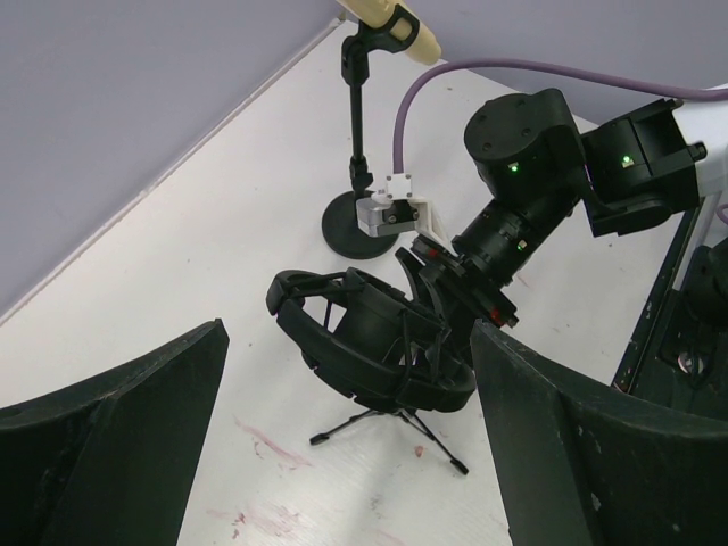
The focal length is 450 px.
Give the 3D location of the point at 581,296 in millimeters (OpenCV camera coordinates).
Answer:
(295, 25, 608)

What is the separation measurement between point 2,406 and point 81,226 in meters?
0.256

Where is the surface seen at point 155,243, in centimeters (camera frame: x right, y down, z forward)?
(-31.2, -5.1, 65.3)

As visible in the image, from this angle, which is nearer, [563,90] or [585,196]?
[585,196]

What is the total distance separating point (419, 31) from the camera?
0.408 m

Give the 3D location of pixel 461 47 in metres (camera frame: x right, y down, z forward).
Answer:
(0.179, -0.440, 0.841)

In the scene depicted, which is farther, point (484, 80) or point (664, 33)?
point (484, 80)

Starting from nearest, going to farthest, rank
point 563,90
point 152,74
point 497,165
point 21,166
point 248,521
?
point 497,165
point 248,521
point 21,166
point 152,74
point 563,90

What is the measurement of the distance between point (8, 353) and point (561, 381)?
2.317ft

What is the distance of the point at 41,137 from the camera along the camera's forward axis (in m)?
0.536

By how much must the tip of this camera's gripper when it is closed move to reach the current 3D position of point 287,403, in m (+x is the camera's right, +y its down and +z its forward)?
(-0.091, 0.134, 0.395)

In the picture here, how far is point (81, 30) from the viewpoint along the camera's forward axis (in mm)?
514

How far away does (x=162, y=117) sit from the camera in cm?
66.9

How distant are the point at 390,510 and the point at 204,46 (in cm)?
69.0

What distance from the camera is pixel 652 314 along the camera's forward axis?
59.5 cm

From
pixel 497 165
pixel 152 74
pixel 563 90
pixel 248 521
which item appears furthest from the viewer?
pixel 563 90

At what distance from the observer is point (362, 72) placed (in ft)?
1.347

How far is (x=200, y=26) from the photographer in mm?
649

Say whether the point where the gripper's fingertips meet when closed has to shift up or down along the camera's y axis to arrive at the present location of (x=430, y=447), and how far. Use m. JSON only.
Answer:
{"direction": "down", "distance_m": 0.179}

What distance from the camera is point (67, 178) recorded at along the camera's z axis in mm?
590

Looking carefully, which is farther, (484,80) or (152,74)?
(484,80)

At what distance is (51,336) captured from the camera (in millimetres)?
587

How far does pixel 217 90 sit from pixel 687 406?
32.19 inches

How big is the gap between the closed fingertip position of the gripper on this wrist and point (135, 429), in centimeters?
7.2

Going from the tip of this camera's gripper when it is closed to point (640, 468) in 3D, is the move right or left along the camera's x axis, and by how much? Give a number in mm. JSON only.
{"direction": "right", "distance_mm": 43}

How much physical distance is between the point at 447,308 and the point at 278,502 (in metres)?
0.314

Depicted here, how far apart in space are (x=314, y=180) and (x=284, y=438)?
38.8 cm
